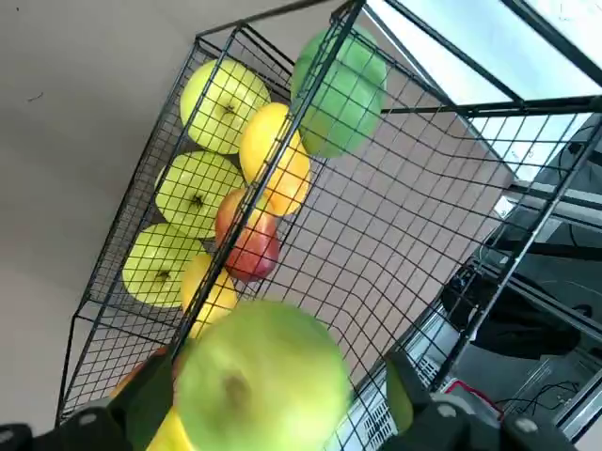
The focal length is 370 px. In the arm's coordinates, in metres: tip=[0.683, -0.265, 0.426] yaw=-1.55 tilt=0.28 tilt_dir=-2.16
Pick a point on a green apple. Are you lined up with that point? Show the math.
Green apple: at (263, 380)
Going straight down, the gripper lands at: (282, 354)
Offset right in the image ≈ -0.010 m
Offset up in the image ≈ -0.003 m
Image right, in the arm's axes = (cos(yaw), sin(yaw)) = (cos(-1.55), sin(-1.55)) = (0.021, -1.000)
Image up, in the arm's axes = (-sin(yaw), cos(yaw)) = (1.000, 0.021)
Move = offset right · image right + offset up · image up = -0.010 · (0.021, -1.000) + (-0.003) · (1.000, 0.021) = (-0.003, 0.010) m
New position = tip + move = (0.683, -0.265) + (-0.003, 0.010) = (0.680, -0.255) m
Distance to move = √((-0.003)² + 0.010²) = 0.010 m
Lined up (within 0.02 m)? 0.010 < 0.02, so yes
